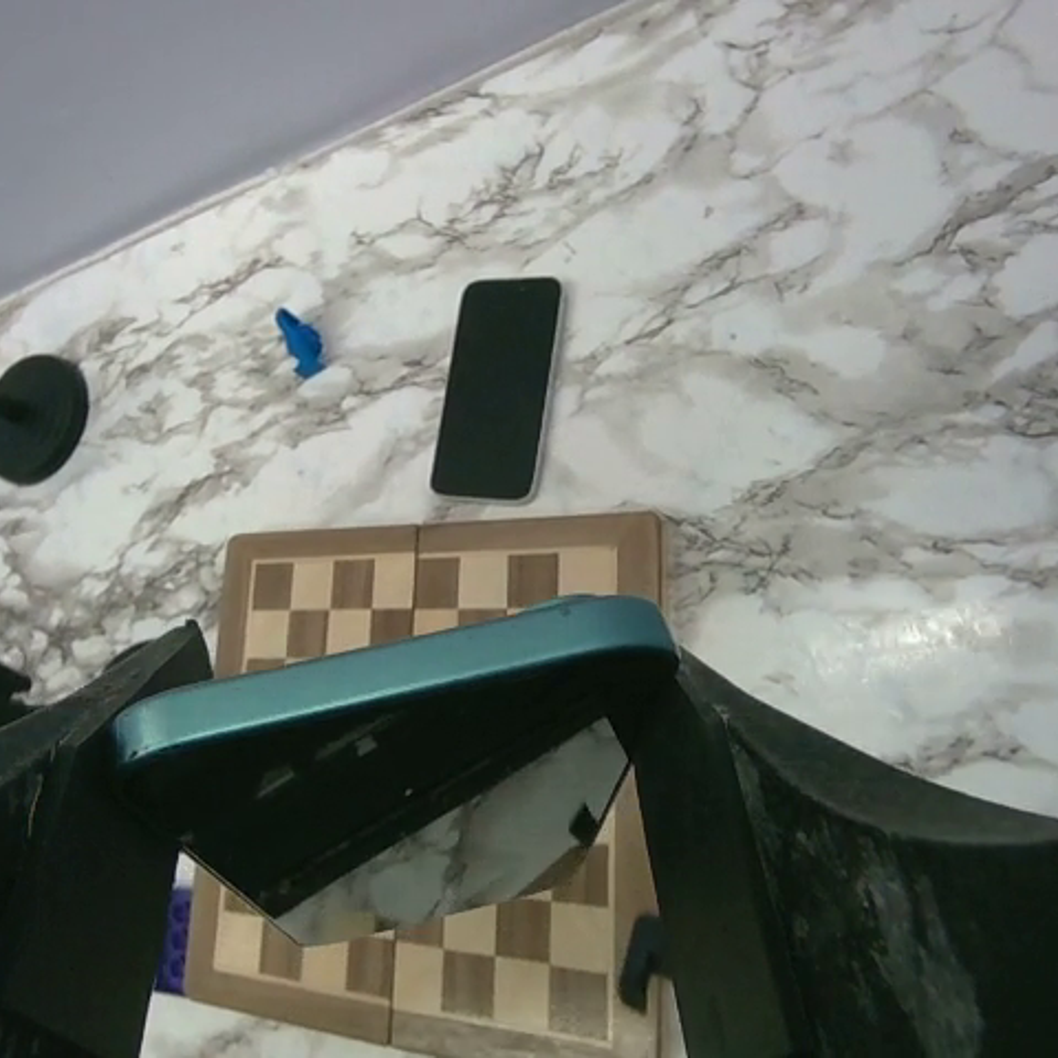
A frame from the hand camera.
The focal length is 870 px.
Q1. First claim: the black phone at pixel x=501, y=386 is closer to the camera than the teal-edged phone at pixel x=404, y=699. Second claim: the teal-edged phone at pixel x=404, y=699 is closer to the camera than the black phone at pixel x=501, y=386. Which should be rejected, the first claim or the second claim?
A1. the first claim

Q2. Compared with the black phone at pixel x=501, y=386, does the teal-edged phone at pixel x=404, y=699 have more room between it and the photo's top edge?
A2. yes

